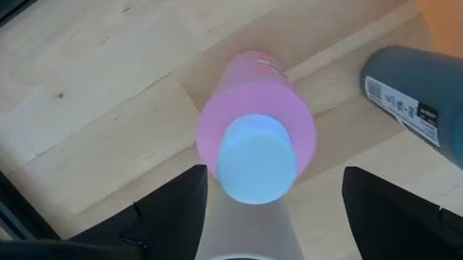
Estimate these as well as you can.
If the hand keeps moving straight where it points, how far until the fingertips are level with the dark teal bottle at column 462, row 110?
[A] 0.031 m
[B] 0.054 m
[A] 0.031 m
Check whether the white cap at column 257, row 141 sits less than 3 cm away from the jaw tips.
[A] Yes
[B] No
[A] Yes
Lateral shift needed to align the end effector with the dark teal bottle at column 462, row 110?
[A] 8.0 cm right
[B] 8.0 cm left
[A] 8.0 cm right
